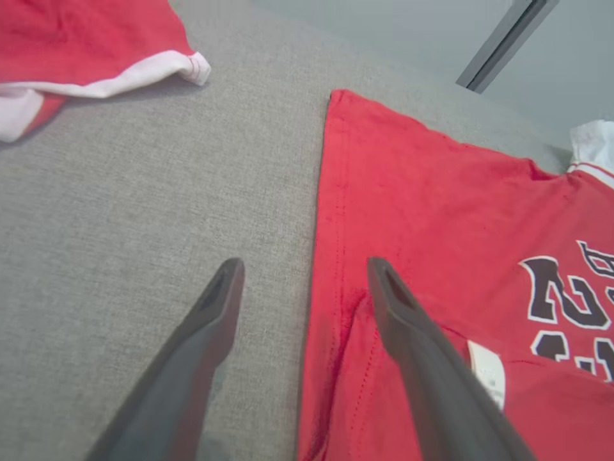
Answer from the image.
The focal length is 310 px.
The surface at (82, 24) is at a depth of 17.7 cm.
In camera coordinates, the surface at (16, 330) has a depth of 11.4 cm.
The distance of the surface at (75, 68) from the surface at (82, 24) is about 2.9 cm.
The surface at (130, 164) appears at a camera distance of 16.3 cm.
